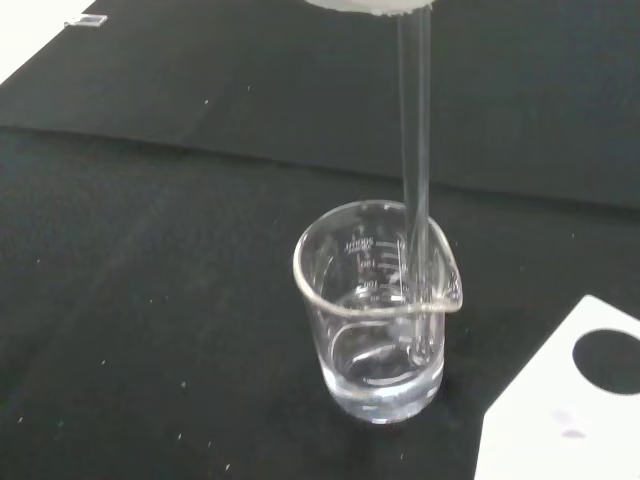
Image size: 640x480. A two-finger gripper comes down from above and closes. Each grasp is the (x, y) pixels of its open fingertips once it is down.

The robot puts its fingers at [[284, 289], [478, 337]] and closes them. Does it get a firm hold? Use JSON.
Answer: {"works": true}

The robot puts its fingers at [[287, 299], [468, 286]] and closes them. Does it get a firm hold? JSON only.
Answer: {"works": true}

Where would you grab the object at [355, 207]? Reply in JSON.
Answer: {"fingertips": [[279, 303], [477, 288]]}

